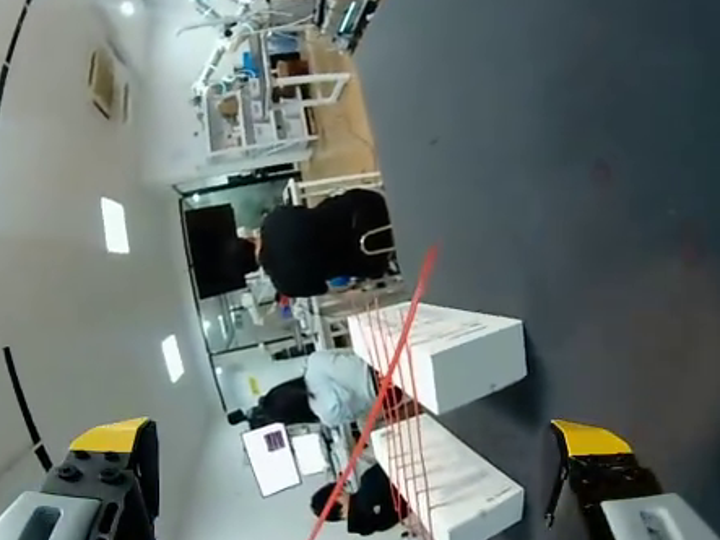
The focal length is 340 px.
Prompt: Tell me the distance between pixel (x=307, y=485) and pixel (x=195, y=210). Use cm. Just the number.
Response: 318.4

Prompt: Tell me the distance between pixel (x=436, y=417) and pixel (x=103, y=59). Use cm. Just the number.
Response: 457.6

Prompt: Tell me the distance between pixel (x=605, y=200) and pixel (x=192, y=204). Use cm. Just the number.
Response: 640.8

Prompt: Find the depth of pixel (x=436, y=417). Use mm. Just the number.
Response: 546

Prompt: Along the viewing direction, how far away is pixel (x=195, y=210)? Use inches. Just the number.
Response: 82.9

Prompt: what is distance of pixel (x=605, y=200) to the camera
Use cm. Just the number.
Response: 19.6

